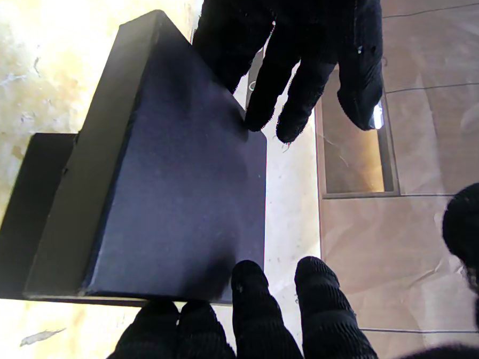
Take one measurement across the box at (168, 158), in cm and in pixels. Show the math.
Actual span ≈ 21.6 cm
Edge pixels: (26, 154), (265, 161)
Apparent span = √((265 − 26)² + (161 − 154)²) = 239 px
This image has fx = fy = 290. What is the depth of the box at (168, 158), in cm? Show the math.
Distance from the camera = focal length × actual span / apparent span = 290 × 21.6 / 239 = 26.2 cm
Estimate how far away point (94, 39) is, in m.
0.36
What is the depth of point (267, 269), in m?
0.56
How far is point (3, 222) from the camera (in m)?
0.24
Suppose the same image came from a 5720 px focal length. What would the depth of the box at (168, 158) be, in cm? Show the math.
Distance from the camera = focal length × actual span / apparent span = 5720 × 21.6 / 239 = 517.0 cm
